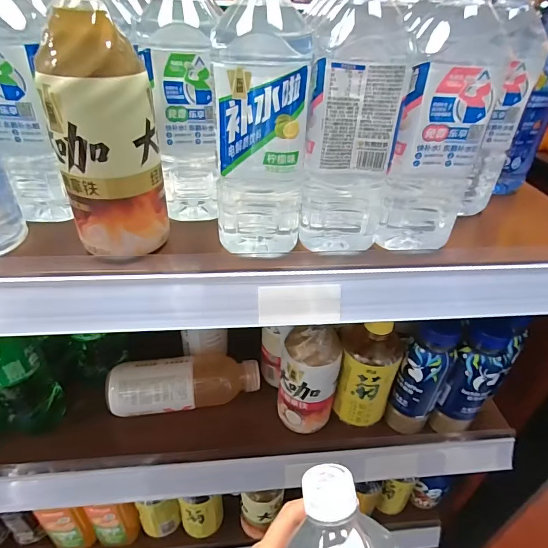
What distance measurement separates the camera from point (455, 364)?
1.379 ft

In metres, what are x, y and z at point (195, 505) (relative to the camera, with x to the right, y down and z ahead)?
(-0.122, 0.359, 0.583)

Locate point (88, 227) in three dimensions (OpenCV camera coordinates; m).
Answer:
(-0.133, -0.033, 0.269)

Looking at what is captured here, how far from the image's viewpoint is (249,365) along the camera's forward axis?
1.637 ft

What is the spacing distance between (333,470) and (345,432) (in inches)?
12.49

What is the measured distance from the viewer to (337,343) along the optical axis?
16.40 inches

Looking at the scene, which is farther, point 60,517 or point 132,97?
point 60,517

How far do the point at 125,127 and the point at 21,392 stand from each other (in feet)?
1.115

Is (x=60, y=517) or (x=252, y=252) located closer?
(x=252, y=252)

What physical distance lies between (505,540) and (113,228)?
3.151ft

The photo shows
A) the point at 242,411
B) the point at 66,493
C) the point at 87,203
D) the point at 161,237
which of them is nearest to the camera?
the point at 87,203

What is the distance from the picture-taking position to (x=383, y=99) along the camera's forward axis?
0.779 ft

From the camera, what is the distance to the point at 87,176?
24.4 cm

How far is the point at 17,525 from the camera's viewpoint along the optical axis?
1.915 ft

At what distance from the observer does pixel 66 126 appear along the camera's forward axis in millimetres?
228

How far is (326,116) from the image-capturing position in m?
0.245

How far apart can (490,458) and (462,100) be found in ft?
1.497

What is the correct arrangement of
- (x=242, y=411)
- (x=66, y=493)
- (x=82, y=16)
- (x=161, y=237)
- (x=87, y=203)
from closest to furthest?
(x=82, y=16), (x=87, y=203), (x=161, y=237), (x=242, y=411), (x=66, y=493)

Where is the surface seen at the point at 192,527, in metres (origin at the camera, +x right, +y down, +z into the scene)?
(-0.136, 0.424, 0.628)

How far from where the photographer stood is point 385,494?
0.657 metres

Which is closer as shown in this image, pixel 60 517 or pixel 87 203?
pixel 87 203

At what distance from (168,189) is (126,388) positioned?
0.255 metres

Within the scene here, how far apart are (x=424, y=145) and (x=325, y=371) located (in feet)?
0.825
